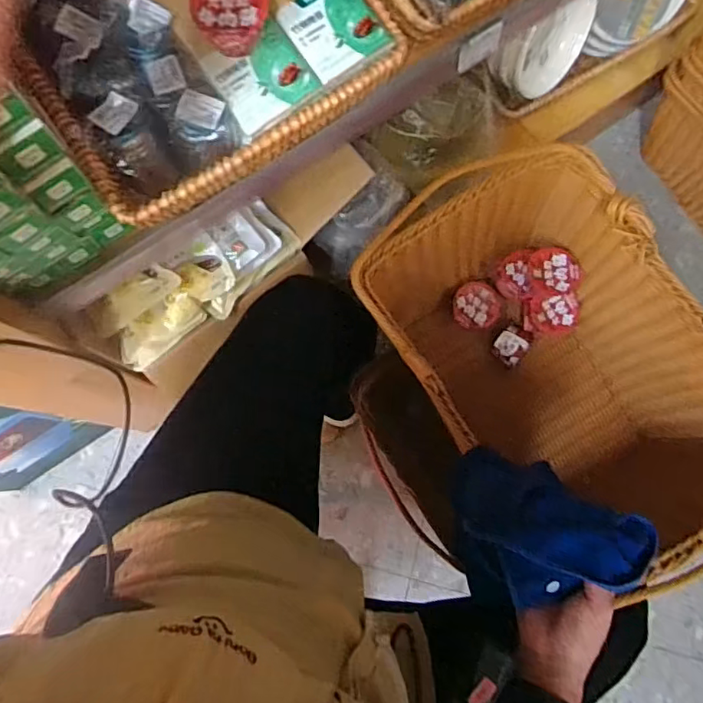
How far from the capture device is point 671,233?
123.9cm

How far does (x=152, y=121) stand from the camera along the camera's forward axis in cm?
56.0

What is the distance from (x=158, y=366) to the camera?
816mm

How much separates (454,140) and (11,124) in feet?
2.147

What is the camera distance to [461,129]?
905 mm

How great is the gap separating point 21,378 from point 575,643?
637 mm

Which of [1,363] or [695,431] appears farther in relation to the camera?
[695,431]

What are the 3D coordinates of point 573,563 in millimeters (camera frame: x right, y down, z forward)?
(187, 178, 491)

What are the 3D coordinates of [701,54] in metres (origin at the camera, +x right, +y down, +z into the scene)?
(0.594, -0.503, 0.972)

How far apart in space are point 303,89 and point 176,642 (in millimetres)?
480

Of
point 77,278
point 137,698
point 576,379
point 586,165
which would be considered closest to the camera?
point 137,698

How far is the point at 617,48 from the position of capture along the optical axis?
1094 millimetres

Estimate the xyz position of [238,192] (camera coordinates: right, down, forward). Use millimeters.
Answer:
(-127, -178, 643)

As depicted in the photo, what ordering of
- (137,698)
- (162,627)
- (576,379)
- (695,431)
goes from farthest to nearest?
(576,379) → (695,431) → (162,627) → (137,698)

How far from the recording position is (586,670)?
0.466 m

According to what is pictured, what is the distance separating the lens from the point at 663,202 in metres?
1.226

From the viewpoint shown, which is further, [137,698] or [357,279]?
[357,279]

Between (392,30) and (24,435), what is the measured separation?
0.792 metres

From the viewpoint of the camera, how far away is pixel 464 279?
873 mm

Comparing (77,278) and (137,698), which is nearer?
(137,698)

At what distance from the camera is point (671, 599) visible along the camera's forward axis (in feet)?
3.487

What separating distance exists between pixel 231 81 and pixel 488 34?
33.3cm

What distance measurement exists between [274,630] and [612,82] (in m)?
1.262
